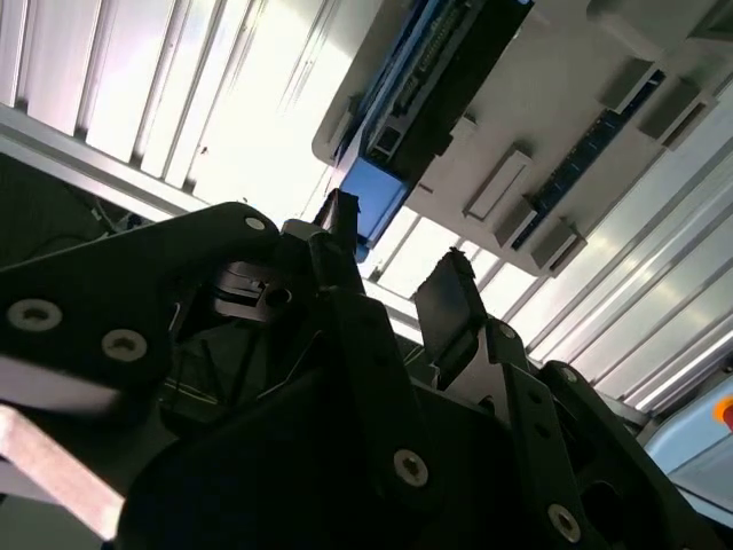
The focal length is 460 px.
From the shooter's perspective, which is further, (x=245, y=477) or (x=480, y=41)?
(x=480, y=41)

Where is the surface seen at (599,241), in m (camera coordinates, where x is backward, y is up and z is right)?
(-0.352, 0.025, 0.183)

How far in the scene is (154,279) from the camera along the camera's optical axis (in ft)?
0.25

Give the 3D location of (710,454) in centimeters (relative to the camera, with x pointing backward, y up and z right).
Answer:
(-42.9, -17.3, 33.1)

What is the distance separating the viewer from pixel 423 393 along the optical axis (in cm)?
8.8

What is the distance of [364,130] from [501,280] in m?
0.23

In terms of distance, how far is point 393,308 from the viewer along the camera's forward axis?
1.288ft

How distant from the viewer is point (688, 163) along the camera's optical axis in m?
0.32

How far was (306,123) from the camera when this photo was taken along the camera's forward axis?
0.31 m

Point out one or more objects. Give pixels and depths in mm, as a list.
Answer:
- disk [424, 80]: 151 mm

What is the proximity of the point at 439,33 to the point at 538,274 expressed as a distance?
257 mm

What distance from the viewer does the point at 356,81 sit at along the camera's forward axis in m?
0.29

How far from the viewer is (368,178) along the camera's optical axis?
0.16 m

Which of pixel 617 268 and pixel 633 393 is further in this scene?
pixel 633 393

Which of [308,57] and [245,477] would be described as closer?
[245,477]

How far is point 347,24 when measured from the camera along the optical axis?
27.9cm

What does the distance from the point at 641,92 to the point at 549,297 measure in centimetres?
17.1
